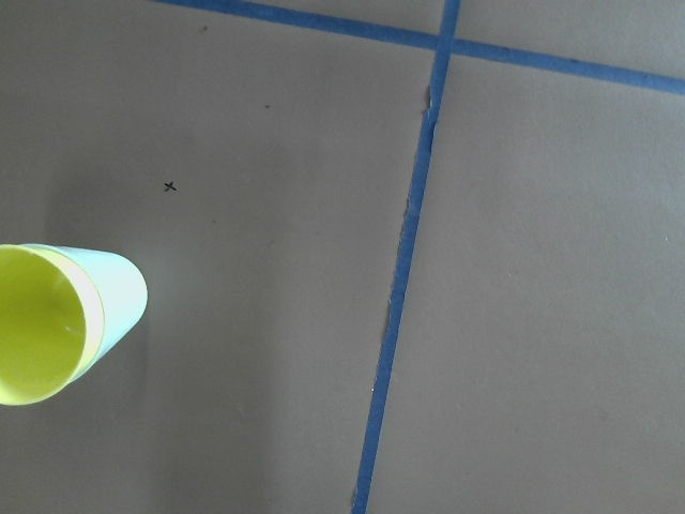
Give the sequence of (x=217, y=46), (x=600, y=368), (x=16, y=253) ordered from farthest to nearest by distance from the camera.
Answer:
1. (x=600, y=368)
2. (x=217, y=46)
3. (x=16, y=253)

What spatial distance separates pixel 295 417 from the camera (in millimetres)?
349

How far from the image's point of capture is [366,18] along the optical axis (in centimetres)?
33.0

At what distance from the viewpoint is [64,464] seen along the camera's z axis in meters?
0.347

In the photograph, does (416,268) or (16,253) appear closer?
(16,253)

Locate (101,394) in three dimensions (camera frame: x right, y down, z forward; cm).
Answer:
(-16.9, 9.7, 34.4)

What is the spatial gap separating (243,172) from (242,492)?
0.739 ft

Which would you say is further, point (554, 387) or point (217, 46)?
point (554, 387)

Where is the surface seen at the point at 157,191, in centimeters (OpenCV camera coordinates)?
(-12.6, -4.3, 33.5)

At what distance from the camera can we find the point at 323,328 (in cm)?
34.5

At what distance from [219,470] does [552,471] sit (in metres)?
0.239

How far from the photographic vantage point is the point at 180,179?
13.18 inches

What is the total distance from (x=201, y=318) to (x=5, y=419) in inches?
6.10

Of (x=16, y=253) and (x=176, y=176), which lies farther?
(x=176, y=176)

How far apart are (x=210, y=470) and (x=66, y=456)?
0.101 metres

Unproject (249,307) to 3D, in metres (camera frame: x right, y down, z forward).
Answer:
(-0.065, 0.036, 0.342)

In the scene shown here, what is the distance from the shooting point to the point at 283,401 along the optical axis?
348mm

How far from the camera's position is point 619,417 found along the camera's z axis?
0.354 meters

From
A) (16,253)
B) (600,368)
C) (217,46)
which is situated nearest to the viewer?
(16,253)

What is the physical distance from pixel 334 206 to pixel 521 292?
144 millimetres

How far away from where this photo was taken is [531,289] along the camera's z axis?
34.6 centimetres

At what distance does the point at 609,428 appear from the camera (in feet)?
1.164

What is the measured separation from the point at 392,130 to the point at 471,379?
0.599 feet
